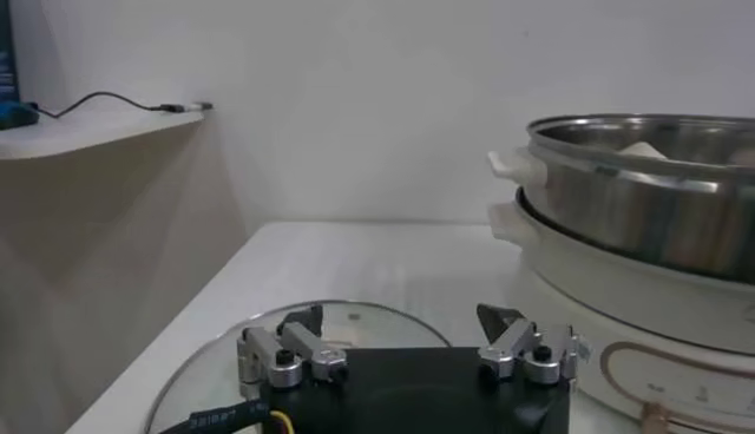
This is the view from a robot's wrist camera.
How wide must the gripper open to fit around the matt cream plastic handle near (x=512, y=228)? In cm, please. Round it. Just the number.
3
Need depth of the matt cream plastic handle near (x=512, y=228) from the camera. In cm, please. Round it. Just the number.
36
